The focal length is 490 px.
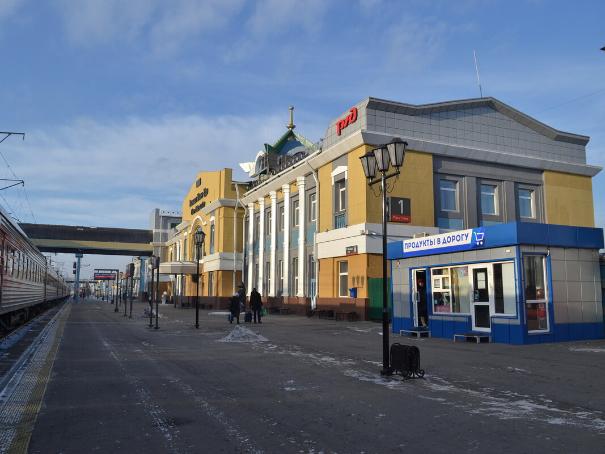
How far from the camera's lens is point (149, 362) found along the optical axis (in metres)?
10.2

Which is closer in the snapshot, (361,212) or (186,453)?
(186,453)

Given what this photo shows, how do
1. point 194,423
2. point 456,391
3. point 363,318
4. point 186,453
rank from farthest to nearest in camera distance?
point 363,318 → point 456,391 → point 194,423 → point 186,453

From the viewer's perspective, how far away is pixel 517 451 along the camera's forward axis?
4.62 metres

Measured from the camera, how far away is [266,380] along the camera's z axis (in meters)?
8.24

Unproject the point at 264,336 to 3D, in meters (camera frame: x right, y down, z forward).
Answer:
(-1.24, 3.56, 16.10)

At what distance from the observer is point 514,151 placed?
28.8 m

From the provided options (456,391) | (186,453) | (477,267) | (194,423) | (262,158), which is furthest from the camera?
(262,158)

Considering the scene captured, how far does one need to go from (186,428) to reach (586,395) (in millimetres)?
5420

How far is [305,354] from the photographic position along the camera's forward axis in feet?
37.9

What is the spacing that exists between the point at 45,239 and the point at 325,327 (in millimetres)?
57990

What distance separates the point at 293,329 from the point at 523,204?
17.3 m

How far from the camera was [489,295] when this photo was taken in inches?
544

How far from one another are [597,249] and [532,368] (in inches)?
280

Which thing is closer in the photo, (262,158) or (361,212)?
(361,212)

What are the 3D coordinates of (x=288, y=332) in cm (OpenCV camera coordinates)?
(-50, 373, 1742)

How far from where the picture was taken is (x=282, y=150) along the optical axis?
42.8 m

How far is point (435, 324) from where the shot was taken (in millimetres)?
15467

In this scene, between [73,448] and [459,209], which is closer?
[73,448]

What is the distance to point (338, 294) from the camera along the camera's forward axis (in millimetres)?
26556

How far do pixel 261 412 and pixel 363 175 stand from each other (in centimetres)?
1932

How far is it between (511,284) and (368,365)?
5.52 meters

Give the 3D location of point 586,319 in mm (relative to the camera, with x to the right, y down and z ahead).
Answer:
(7969, 2585, 14077)
